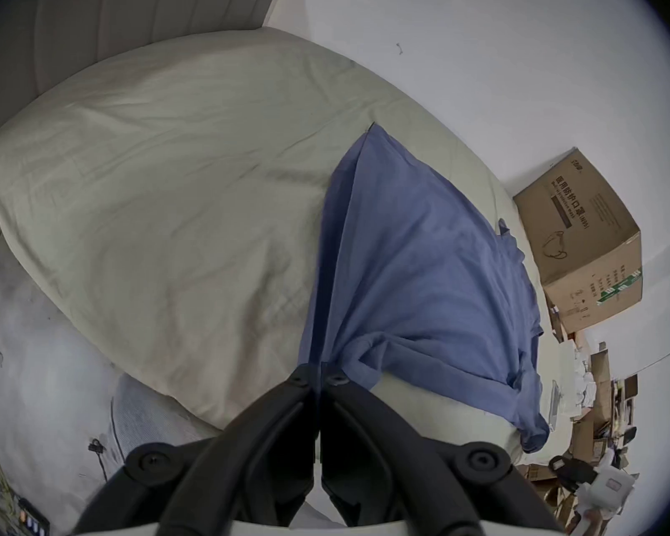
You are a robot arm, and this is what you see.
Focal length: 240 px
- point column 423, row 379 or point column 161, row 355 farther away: Point column 423, row 379.
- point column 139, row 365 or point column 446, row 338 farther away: Point column 446, row 338.
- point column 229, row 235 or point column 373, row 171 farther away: Point column 373, row 171.
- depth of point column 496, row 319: 36 cm.
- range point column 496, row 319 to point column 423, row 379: 23 cm.
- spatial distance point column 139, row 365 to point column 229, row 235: 14 cm.
